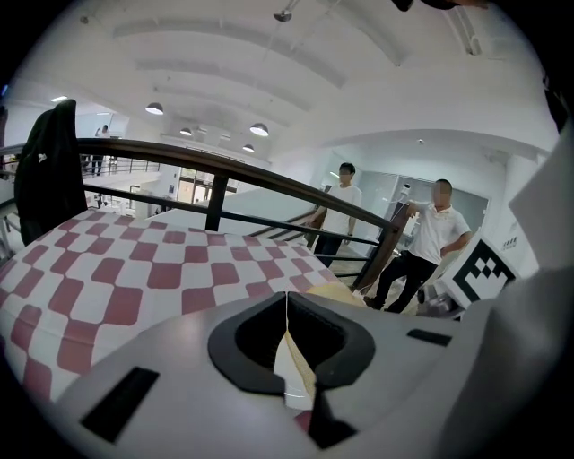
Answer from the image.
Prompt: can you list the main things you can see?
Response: checkered cloth, railing, two men, dark jacket, ceiling lamps, black and white marker

Prompt: How far is the spot at pixel (365, 160) from me, looking through this camera? Tell me briefly.
Response: The depth is 3.48m.

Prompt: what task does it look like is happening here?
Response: unclear, maybe handling a pale yellow item

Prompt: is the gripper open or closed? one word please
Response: closed

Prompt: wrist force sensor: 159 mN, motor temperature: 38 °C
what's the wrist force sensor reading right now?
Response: the wrist force sensor reads 159 mN.

Prompt: How far away from the viewer does the spot at pixel (372, 177) sit? Tell me briefly.
Response: Its depth is about 3.40m.

